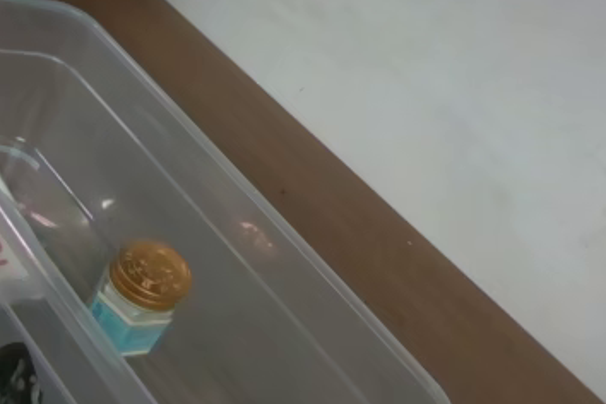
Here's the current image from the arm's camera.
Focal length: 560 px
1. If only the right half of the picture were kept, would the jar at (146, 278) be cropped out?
Yes
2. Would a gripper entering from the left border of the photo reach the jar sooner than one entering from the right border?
Yes
